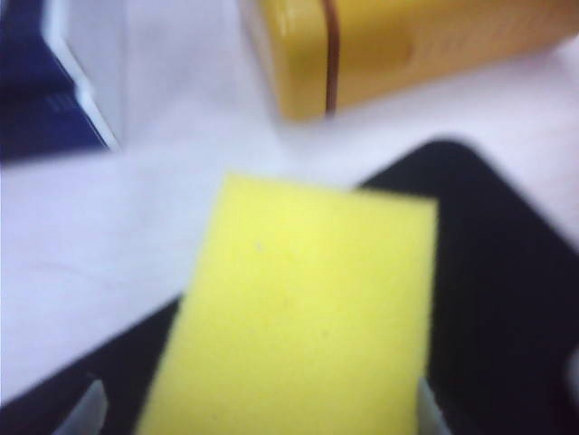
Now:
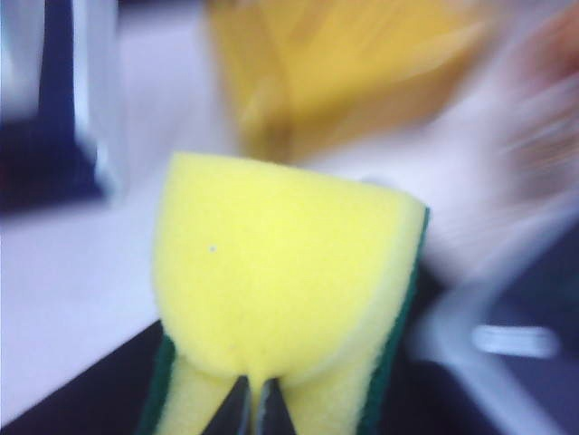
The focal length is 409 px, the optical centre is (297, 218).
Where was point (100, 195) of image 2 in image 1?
[96, 141]
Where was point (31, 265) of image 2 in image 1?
[4, 231]
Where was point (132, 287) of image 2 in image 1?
[131, 267]
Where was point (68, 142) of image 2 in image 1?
[45, 60]
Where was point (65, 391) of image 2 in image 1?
[33, 405]
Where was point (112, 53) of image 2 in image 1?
out of view
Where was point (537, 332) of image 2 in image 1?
out of view
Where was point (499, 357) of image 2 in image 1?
out of view
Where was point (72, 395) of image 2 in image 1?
[42, 412]
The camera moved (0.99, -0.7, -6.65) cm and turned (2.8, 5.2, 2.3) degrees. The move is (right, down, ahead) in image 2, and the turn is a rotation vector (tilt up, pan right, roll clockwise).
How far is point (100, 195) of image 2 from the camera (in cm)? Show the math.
Same point in image 1: (96, 141)
Lens distortion: small
With the camera's turn undone = (96, 141) rotated by (-2.8, -5.2, -2.3) degrees = (47, 167)
Disparity in x = 47 - 100 = -53 px
Pixels from centre = 47 - 297 = -250 px
Depth = (focal length * move right - pixels from centre * move ahead) / disparity = (409 * 0.99 - (-250) * (-6.65)) / (-53) = (404.91 - 1662.5) / (-53) = -1257.59 / (-53) = 23.7 cm
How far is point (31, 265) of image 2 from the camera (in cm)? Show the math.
Same point in image 1: (4, 231)
Lens distortion: small
With the camera's turn undone = (4, 231) rotated by (-2.8, -5.2, -2.3) degrees = (-56, 266)
Disparity in x = -56 - 31 = -87 px
Pixels from centre = -56 - 297 = -353 px
Depth = (focal length * move right - pixels from centre * move ahead) / disparity = (409 * 0.99 - (-353) * (-6.65)) / (-87) = (404.91 - 2347.45) / (-87) = -1942.54 / (-87) = 22.3 cm
